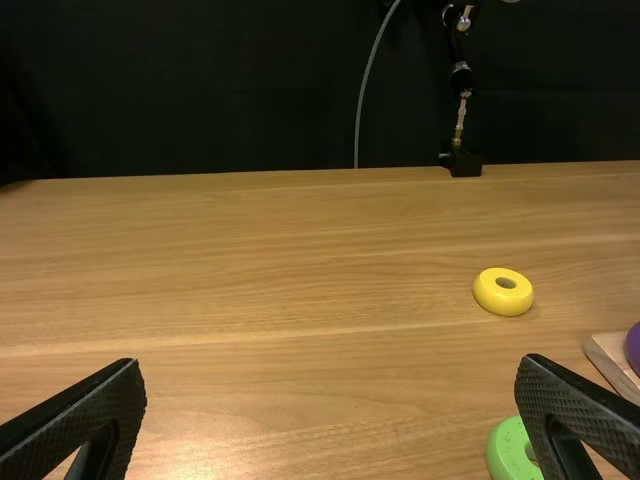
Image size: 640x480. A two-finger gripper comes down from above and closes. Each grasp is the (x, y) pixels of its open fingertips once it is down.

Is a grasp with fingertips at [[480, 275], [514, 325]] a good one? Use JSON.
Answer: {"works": true}

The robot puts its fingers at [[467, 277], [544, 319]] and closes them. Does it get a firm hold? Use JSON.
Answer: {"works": true}

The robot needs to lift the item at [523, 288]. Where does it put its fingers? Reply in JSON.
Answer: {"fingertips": [[460, 285], [544, 311]]}

